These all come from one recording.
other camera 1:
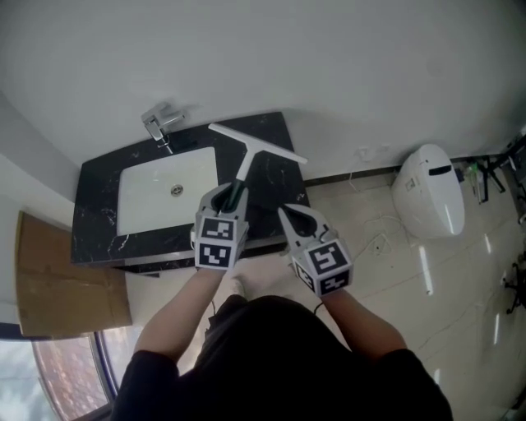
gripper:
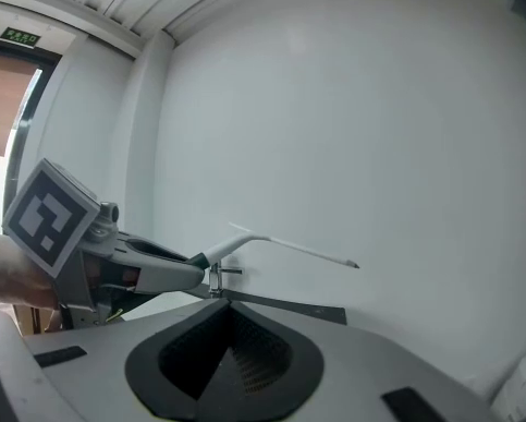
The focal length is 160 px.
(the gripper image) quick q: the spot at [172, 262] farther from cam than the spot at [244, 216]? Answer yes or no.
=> No
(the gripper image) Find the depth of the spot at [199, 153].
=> About 770mm
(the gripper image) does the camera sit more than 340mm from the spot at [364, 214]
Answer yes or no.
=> Yes
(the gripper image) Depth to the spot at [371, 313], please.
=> About 484mm
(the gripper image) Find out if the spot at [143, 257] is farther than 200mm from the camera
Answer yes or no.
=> No
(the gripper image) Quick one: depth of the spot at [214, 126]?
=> About 748mm
